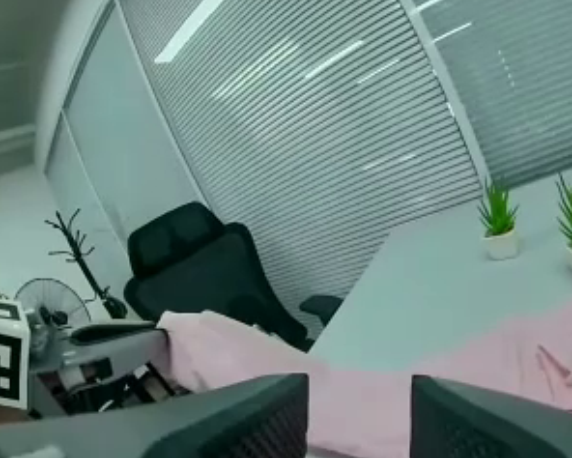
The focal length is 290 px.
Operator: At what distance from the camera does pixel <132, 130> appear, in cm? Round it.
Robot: 153 cm.
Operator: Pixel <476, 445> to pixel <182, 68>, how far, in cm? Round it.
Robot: 142 cm.
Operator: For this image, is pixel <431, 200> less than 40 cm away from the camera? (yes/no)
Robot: No.
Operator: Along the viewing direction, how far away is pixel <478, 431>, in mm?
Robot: 53 mm.
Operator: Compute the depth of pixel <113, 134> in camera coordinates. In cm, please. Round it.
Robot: 165 cm.
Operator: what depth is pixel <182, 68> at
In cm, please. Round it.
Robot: 117 cm.
